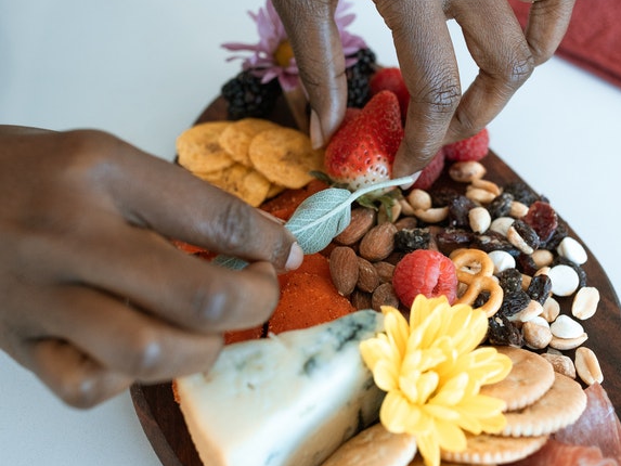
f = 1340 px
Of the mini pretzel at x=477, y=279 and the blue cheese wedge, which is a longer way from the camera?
the mini pretzel
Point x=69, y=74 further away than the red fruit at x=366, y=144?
yes
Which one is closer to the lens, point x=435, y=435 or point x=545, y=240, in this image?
point x=435, y=435
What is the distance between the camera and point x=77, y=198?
around 51.5 cm
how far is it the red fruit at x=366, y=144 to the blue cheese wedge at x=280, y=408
around 15.8 cm
